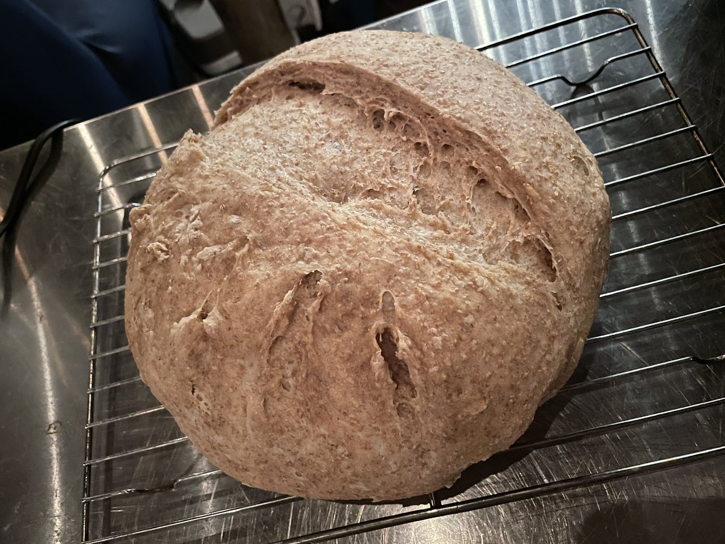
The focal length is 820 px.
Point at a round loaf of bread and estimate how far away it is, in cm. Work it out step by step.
Position in the image: (368, 267)
Opposite edges: (176, 416), (560, 118)
Apparent size = sqrt((560 - 176)^2 + (416 - 118)^2) = 486 px
Actual size ≈ 22.5 cm
Depth = focal length * actual size / apparent size = 820 * 22.5 / 486 = 38.0 cm
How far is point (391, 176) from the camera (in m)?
0.399
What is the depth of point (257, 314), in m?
0.371
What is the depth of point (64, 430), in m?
0.502
